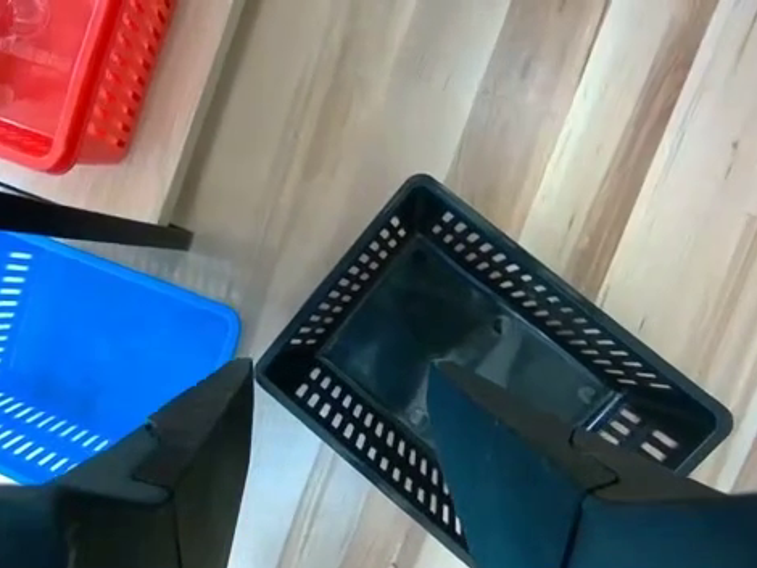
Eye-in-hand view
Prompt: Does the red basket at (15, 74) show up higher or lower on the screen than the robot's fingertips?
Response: Higher

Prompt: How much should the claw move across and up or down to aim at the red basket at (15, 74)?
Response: Left by 14.8 centimeters, up by 7.0 centimeters

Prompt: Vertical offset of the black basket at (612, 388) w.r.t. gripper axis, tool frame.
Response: Down by 7.4 centimeters

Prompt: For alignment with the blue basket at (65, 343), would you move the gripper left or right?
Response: Left

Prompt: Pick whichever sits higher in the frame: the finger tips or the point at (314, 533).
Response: The finger tips

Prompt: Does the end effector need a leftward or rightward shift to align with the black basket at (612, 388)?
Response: Right

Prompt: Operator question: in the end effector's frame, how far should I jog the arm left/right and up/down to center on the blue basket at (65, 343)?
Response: Left by 14.9 centimeters, down by 7.4 centimeters

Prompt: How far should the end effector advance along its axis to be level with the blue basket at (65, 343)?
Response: Roughly 17.7 centimeters

